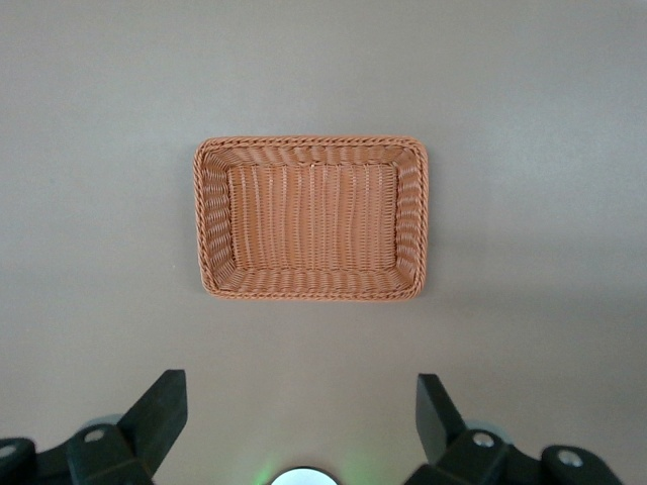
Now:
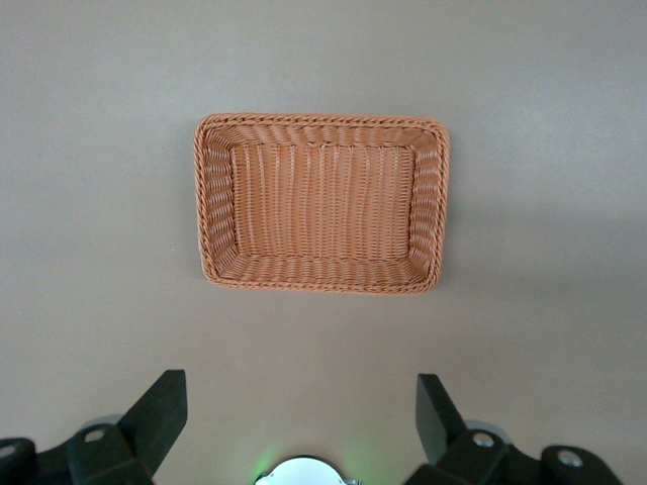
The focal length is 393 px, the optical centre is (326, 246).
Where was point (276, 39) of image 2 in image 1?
[267, 71]
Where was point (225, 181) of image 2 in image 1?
[223, 199]
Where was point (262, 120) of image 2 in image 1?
[255, 142]
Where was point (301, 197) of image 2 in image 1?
[294, 213]
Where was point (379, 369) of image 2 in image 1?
[373, 376]
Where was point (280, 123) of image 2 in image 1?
[272, 145]
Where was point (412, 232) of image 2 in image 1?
[399, 243]
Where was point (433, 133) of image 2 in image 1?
[412, 150]
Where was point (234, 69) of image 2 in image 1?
[229, 98]
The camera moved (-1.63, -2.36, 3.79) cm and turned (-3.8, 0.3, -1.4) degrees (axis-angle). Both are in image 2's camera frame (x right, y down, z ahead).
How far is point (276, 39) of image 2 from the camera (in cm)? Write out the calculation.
In image 1: (267, 71)
Lens distortion: small
Corrected for the turn = (267, 71) rotated by (3.8, -0.3, 1.4) degrees = (268, 37)
Shift in x = 268 - 276 = -8 px, too small to triangulate
Depth by eye ≈ 55.0 cm
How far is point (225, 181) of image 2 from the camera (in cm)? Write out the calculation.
In image 1: (223, 199)
Lens distortion: small
Corrected for the turn = (223, 199) rotated by (3.8, -0.3, 1.4) degrees = (221, 170)
Shift in y = 170 - 181 = -11 px
Pixels from centre = 170 - 246 = -76 px
Depth = (focal length * move down - pixels from centre * move ahead) / shift = (393 * (-2.36) - (-76) * 3.79) / (-11) = (-927.48 - (-288.04)) / (-11) = -639.44 / (-11) = 58.1 cm
